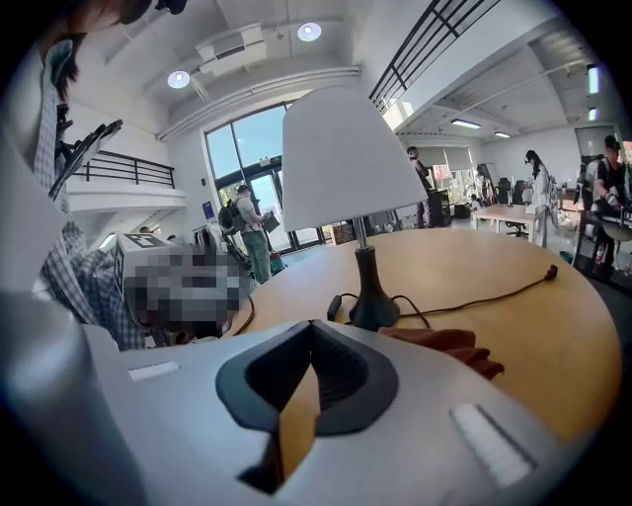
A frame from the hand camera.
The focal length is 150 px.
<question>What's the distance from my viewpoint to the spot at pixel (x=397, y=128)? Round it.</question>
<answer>~94 inches</answer>
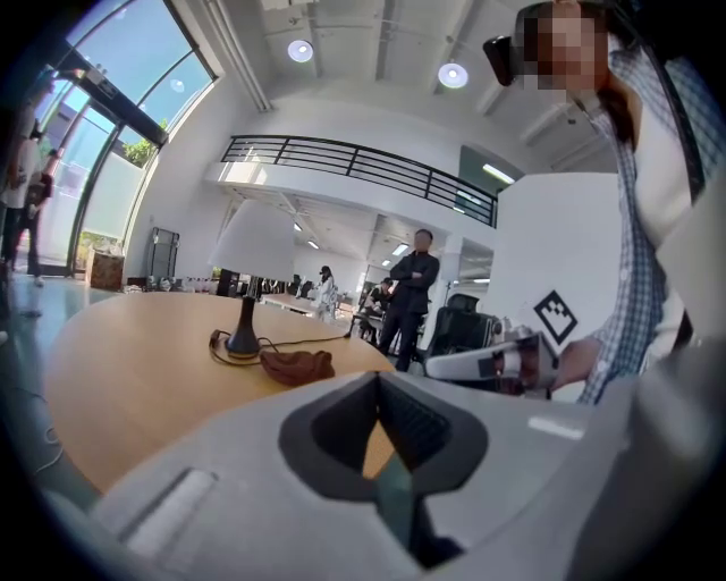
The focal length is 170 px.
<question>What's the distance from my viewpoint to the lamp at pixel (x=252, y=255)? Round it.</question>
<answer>~12 inches</answer>
